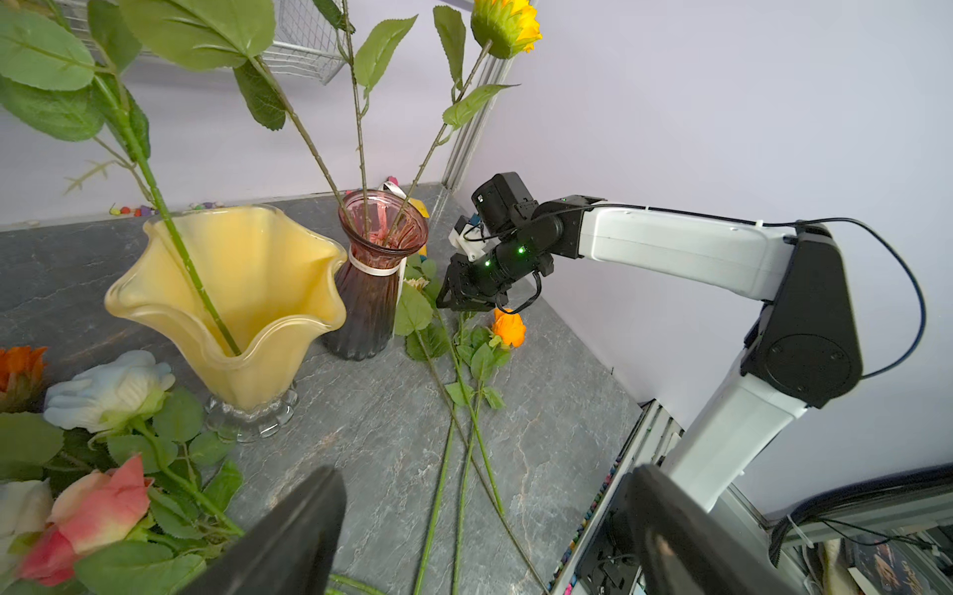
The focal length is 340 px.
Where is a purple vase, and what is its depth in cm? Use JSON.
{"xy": [369, 279], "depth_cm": 39.6}
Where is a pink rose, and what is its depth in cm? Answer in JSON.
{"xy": [101, 506], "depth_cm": 25.9}
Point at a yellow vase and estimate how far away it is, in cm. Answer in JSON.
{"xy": [266, 265], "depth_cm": 31.1}
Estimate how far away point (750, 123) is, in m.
0.508
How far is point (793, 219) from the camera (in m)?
0.505
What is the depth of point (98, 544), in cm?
25.9
